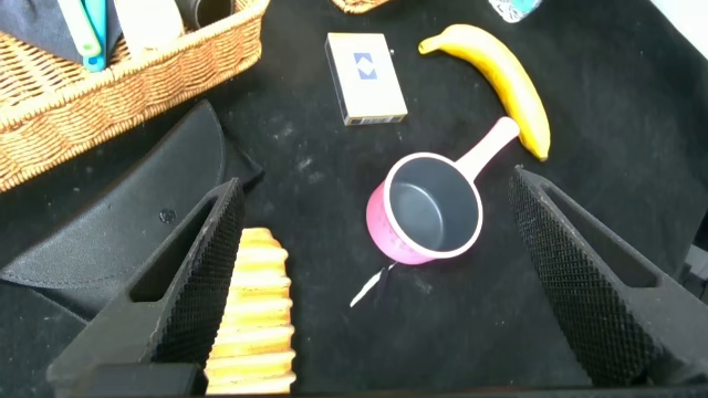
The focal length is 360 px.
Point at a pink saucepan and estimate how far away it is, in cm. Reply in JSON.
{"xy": [424, 209], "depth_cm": 33.6}
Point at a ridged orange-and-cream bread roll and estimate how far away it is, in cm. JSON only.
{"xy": [249, 364], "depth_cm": 22.1}
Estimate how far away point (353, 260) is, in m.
0.302
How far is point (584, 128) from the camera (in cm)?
43.8
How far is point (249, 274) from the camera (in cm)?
24.2
